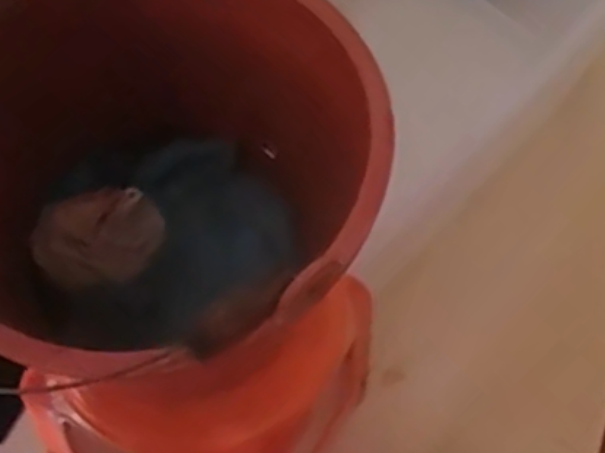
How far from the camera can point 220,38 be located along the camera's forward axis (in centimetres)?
73.0

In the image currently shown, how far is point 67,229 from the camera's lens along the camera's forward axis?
2.372ft

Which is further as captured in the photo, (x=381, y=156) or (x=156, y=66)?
(x=156, y=66)

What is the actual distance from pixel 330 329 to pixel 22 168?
0.989 ft

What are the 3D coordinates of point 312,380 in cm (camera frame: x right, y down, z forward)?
(0.8, 13.6, 76.3)

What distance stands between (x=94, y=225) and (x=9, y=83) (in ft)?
0.467

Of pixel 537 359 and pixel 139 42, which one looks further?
pixel 537 359

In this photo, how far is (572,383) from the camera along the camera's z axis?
1.228 metres

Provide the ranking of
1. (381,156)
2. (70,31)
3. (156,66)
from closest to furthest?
(381,156) → (70,31) → (156,66)

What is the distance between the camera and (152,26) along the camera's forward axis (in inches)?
27.25

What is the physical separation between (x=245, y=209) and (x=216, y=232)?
0.117 ft

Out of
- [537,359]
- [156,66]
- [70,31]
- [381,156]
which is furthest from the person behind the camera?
[537,359]

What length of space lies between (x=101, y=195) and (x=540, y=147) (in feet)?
2.761

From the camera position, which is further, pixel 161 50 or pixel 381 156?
pixel 161 50

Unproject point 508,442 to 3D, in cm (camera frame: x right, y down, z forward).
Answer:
(28.0, 29.5, 120.0)

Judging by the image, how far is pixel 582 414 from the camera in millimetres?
1208

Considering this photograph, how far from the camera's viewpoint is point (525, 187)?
1.362 meters

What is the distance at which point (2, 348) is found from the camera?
1.671 feet

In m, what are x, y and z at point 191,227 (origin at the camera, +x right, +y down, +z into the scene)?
(-0.105, 0.001, 0.806)

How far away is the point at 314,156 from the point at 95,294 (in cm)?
23.9

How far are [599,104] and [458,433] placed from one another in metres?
0.576

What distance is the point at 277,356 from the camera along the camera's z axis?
2.475 ft

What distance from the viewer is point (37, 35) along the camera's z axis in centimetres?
63.8
